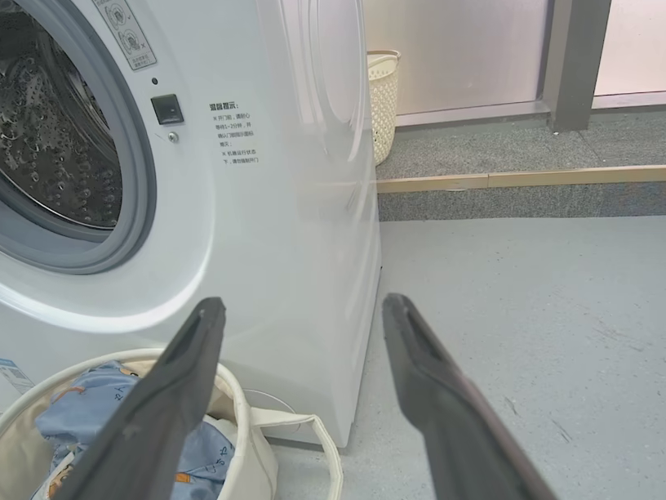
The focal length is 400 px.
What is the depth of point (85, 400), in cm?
40.6
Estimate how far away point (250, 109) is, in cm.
28.9
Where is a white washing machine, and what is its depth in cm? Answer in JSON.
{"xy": [42, 131], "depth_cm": 56.6}
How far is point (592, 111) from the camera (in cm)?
103.9
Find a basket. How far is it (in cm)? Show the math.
Pixel: (383, 58)
Endpoints: (383, 51), (383, 160)
Size in the image = 160 - 51 = 109 px
Actual size ≈ 25.6 cm
Distance from the camera = focal length * actual size / size in the image = 400 * 25.6 / 109 = 93.9 cm
